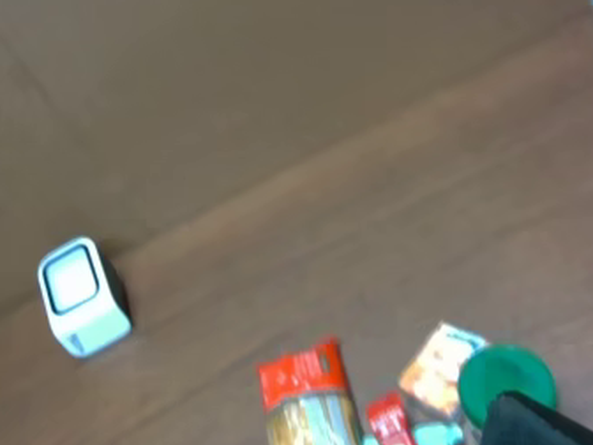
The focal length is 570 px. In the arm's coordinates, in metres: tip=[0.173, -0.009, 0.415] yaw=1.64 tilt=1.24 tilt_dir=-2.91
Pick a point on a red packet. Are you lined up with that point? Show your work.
Red packet: at (387, 419)
Going straight down, the gripper lands: below the picture
Offset right in the picture ~ -0.030 m
Offset up in the picture ~ 0.169 m
Picture right, in the arm's axes = (cos(yaw), sin(yaw)) = (cos(1.64), sin(1.64)) = (-0.069, 0.998)
Picture up, in the arm's axes = (-sin(yaw), cos(yaw)) = (-0.998, -0.069)
Move = offset right * picture right + offset up * picture up = -0.030 * (-0.069, 0.998) + 0.169 * (-0.998, -0.069) = (-0.167, -0.042) m
Target = tip + move = (0.173, -0.009) + (-0.167, -0.042) = (0.006, -0.051) m
Distance to move = sqrt((-0.167)**2 + (-0.042)**2) = 0.172 m
Lined up (within 0.02 m)? 0.172 >= 0.02, so no
